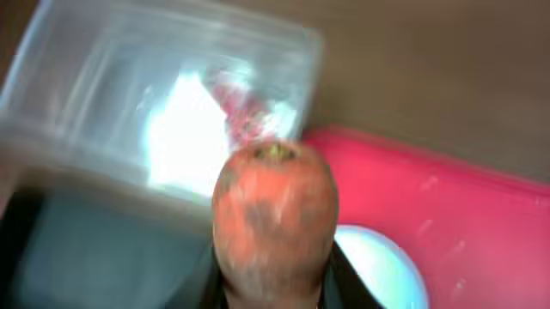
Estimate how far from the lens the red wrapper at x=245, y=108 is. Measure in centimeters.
That's 40.1 centimetres.
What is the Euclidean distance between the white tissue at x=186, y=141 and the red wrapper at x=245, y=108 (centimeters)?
9.7 centimetres
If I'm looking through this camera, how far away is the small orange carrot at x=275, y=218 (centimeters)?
It's 6.4 centimetres away.
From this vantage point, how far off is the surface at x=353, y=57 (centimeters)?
I'd estimate 41.1 centimetres.
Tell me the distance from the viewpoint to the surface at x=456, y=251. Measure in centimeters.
Estimated at 34.1 centimetres.
